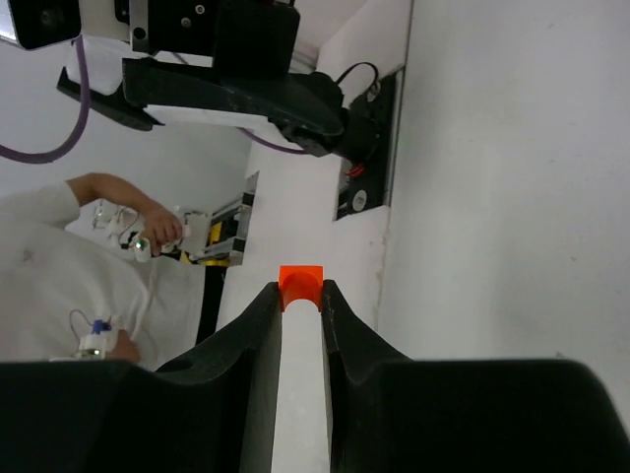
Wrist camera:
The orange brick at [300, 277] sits 5.6 inches from the camera.
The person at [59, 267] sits 37.0 inches from the camera.
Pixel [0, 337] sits 32.0 inches from the camera.
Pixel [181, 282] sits 41.7 inches from the camera.
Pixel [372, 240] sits 19.6 inches from the camera.
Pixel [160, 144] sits 59.0 inches from the camera.
